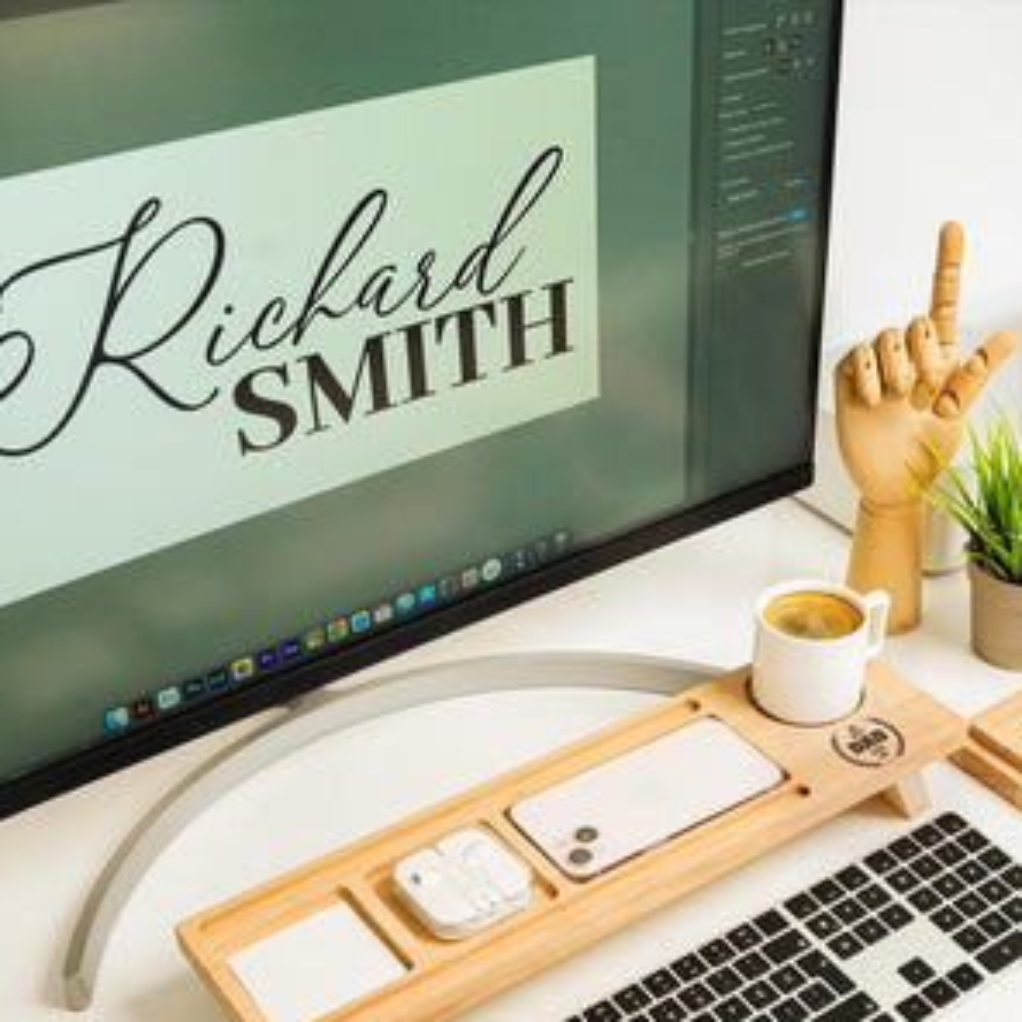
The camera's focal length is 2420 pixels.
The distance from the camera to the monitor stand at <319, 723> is 5 ft.
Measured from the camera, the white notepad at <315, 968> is 4 ft away.
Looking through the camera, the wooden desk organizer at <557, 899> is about 4 ft away.
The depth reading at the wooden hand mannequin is 5 ft.
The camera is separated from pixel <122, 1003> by 4 ft.
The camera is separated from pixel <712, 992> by 4 ft.
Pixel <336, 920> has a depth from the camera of 4 ft.
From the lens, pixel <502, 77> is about 4 ft away.
